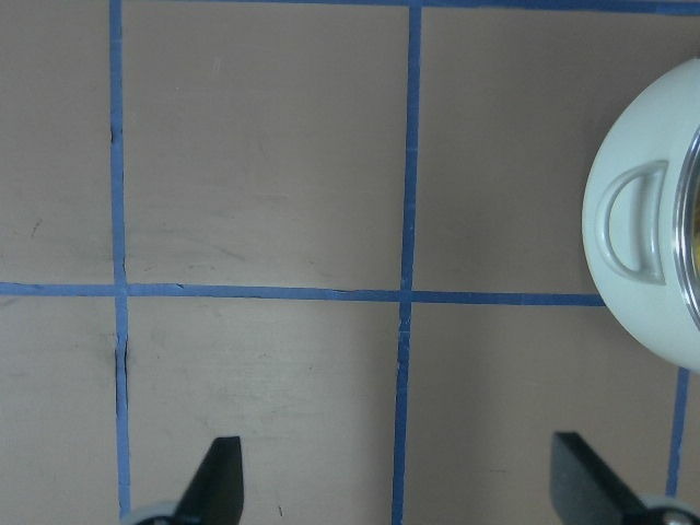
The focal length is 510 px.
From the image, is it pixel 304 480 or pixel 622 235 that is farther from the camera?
pixel 304 480

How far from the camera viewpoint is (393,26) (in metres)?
0.40

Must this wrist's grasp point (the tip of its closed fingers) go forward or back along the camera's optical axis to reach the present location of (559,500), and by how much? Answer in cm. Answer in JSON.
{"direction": "back", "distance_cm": 2.1}

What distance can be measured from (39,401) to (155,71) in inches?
11.61

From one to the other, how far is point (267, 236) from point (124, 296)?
131 millimetres

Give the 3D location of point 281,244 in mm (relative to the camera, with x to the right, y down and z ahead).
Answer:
(-61, -14, 418)

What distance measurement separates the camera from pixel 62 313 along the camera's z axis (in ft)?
1.39

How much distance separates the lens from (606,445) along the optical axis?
43.5 centimetres

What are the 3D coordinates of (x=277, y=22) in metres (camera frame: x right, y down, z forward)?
(-0.062, -0.190, 0.400)

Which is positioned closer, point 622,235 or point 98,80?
point 622,235

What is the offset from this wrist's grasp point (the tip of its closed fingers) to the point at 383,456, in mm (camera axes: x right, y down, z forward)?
(13, 110, 275)

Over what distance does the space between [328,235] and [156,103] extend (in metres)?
0.17

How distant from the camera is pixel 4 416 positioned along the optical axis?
1.419ft

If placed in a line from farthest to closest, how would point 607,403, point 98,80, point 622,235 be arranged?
point 607,403 → point 98,80 → point 622,235

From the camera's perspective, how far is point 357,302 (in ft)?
1.39

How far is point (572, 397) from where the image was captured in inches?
16.96

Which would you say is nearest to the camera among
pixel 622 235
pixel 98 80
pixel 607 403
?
pixel 622 235

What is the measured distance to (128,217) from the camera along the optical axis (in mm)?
416

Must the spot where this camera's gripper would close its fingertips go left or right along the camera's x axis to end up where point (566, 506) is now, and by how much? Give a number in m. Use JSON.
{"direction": "right", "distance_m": 0.045}

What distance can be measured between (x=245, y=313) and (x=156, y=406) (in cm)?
11.2

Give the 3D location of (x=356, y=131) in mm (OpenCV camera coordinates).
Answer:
(1, -105, 409)

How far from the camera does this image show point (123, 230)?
0.42 m

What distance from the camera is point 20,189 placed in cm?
41.3

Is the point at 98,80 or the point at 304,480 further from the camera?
the point at 304,480

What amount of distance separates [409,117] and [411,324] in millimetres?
170

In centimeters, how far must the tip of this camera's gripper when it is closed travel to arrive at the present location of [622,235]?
23.3

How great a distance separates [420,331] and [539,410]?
0.405ft
